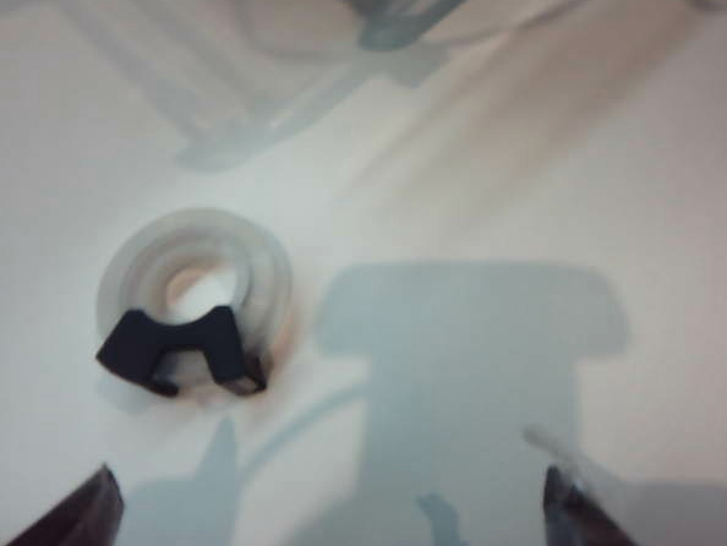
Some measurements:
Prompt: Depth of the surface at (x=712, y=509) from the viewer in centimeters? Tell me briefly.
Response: 12.7 centimeters or so.

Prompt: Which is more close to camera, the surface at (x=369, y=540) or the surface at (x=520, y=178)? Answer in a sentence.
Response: The surface at (x=369, y=540) is closer.

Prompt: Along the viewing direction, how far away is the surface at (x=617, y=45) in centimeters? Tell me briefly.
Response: Depth: 18.0 centimeters.

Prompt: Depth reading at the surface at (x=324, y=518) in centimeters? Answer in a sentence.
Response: It's roughly 13.7 centimeters from the lens.

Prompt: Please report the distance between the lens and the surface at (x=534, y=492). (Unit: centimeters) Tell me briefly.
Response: Around 13.3 centimeters.

